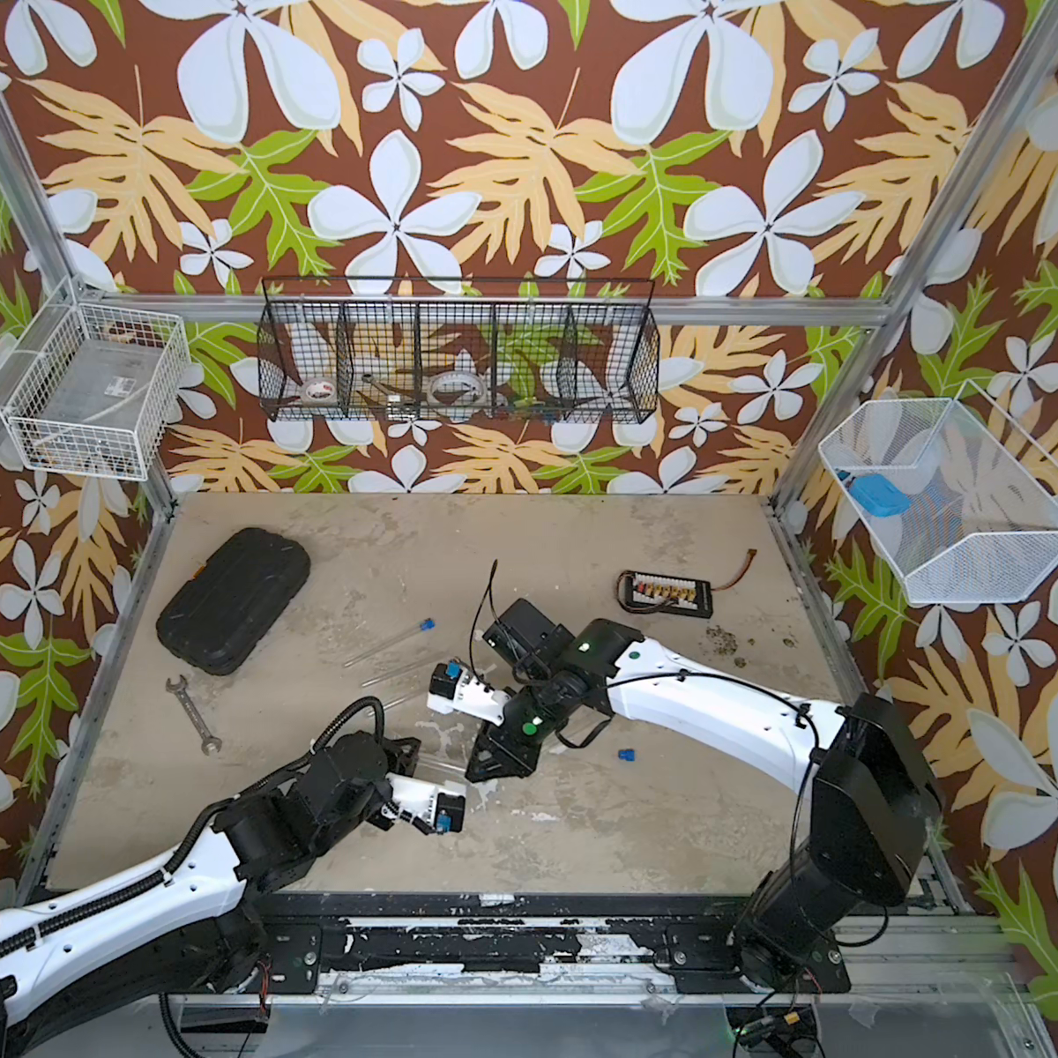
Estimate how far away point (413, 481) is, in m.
1.252
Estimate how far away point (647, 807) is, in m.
0.874
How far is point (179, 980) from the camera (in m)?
0.612
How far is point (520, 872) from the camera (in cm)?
82.3
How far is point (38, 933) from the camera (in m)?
0.456
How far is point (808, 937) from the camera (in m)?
0.598
